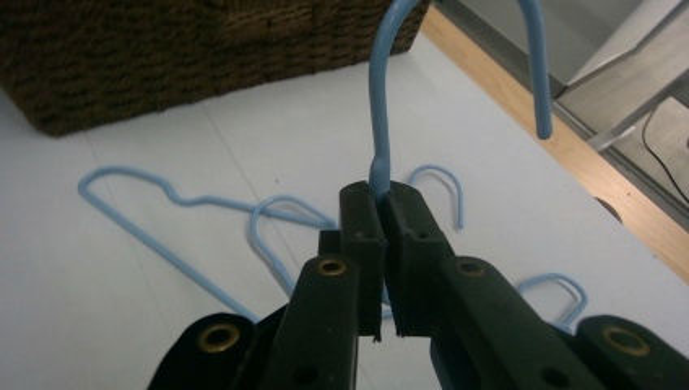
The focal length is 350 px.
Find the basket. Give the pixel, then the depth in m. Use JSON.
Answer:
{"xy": [163, 56], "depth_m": 0.265}

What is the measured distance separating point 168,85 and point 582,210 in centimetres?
39.6

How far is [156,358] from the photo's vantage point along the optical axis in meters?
0.207

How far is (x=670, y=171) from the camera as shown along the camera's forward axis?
1526mm

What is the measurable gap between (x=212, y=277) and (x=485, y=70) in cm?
42.7

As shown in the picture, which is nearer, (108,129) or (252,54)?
(108,129)

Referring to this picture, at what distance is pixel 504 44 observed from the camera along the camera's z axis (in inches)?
64.63

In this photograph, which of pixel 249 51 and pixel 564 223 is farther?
pixel 564 223

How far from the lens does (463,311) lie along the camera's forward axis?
60 mm

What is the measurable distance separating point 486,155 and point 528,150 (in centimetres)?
5.6

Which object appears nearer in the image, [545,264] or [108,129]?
[108,129]

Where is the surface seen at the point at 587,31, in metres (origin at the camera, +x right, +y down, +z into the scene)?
(0.967, -0.646, 1.391)

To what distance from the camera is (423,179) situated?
0.323 metres

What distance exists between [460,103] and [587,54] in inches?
56.08

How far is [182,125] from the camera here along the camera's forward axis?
29.7cm

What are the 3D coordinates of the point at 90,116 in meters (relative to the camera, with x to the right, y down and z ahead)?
(-0.194, -0.060, 0.268)

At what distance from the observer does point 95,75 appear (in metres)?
0.248

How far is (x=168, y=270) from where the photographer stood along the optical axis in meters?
0.235
